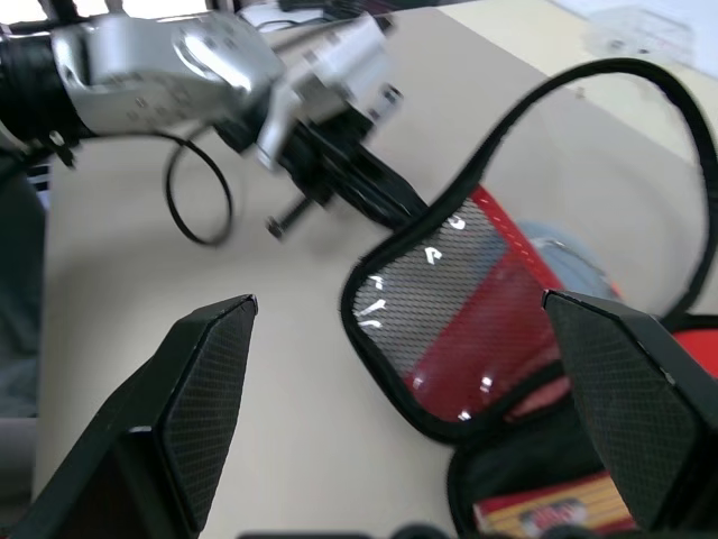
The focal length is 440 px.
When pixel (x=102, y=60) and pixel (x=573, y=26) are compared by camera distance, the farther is pixel (x=573, y=26).
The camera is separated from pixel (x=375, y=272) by 0.258 m.
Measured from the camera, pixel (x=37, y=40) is 0.231 m away.
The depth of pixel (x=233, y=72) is 0.252 m.
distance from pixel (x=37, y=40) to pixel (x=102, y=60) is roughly 0.035 m
